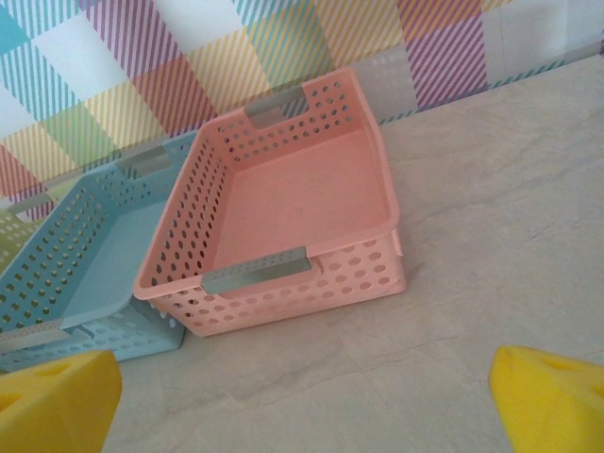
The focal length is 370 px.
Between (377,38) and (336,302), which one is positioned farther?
(377,38)

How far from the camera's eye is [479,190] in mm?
339

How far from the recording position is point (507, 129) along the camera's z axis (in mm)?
383

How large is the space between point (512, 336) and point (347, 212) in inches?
7.42

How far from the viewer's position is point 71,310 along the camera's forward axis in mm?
446

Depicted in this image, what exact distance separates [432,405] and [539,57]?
1.452 ft

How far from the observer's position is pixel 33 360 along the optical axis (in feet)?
1.135

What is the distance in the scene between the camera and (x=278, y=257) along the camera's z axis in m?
0.251

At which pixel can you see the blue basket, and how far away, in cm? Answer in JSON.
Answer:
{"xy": [75, 255], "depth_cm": 48.8}

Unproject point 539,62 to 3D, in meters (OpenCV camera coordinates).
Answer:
(0.298, -0.204, 0.453)

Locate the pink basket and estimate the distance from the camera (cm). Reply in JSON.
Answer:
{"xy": [311, 283], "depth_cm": 27.2}

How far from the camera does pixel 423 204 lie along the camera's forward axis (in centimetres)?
35.4

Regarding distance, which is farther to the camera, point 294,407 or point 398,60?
point 398,60

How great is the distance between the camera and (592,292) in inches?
9.40

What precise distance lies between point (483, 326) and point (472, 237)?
3.25 inches

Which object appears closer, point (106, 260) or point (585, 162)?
point (585, 162)

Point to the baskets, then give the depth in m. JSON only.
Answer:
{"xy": [304, 198], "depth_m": 0.427}

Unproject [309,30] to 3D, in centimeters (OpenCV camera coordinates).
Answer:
(1.4, -23.8, 44.5)

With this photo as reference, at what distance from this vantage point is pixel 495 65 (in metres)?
0.459

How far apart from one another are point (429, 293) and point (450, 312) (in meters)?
0.023
